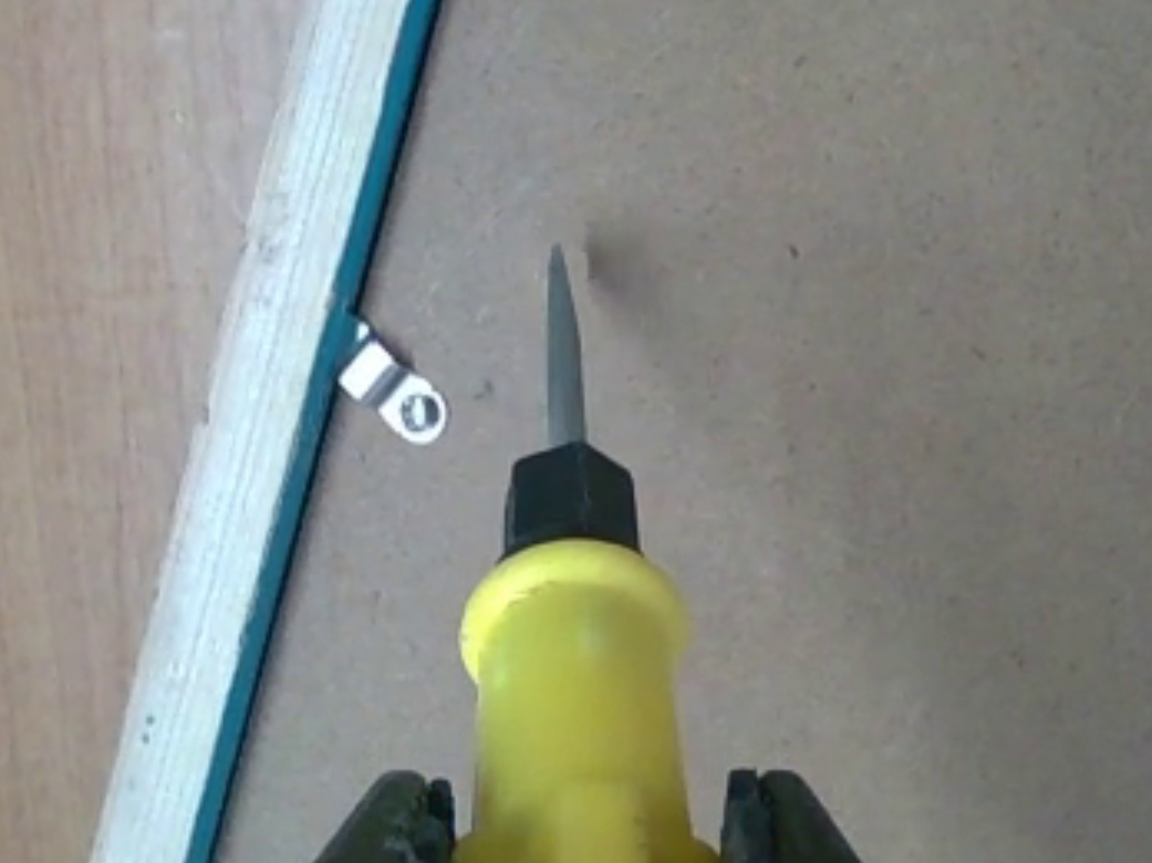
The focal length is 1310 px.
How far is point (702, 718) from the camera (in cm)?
18.5
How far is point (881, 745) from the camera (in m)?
0.180
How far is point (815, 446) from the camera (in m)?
0.178
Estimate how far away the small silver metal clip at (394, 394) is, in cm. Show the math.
Physical span ~ 1.7 cm
Endpoints: (352, 354), (439, 436)
Span in the image = sqrt((439 - 352)**2 + (436 - 354)**2) = 120 px
Distance = focal length * physical span / span in the image = 1310 * 1.7 / 120 = 18.6 cm
